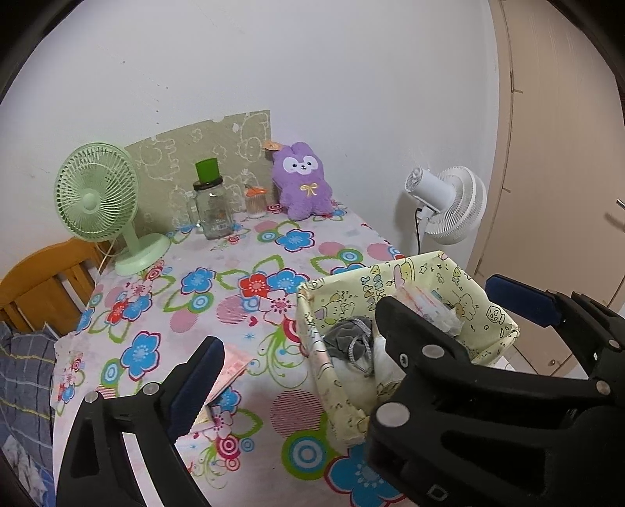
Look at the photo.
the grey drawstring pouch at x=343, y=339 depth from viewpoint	23.8 centimetres
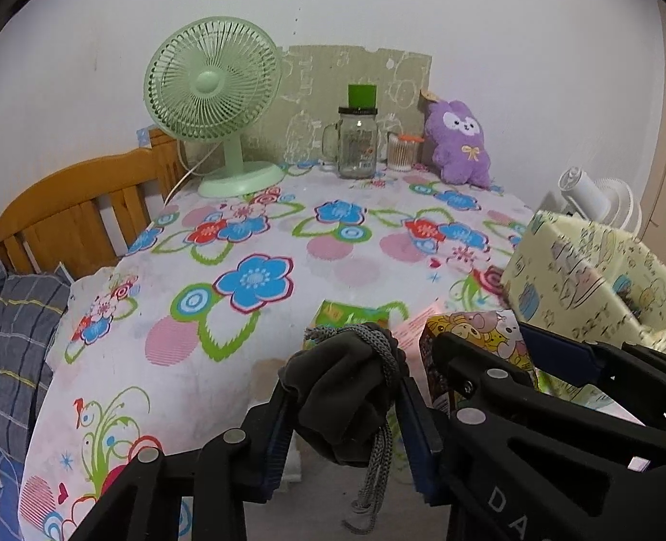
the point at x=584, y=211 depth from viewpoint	58.3 centimetres
